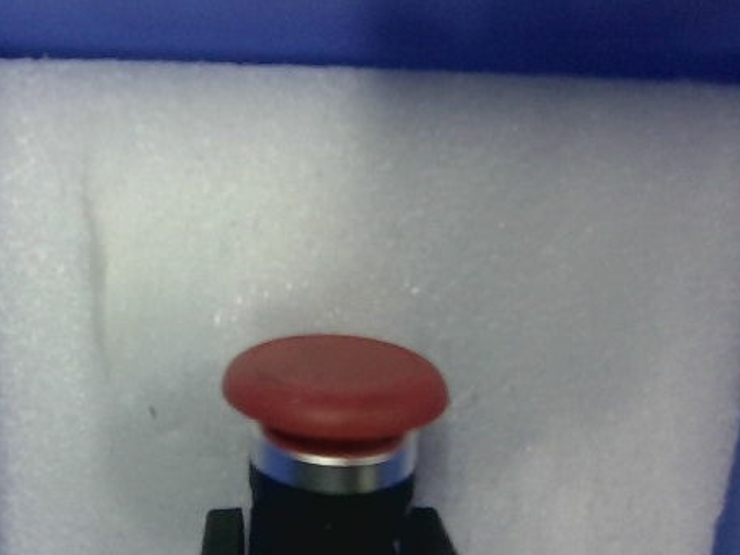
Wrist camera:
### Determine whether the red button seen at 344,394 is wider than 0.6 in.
Yes.

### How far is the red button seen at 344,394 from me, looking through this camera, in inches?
The red button seen at 344,394 sits about 4.5 in away.

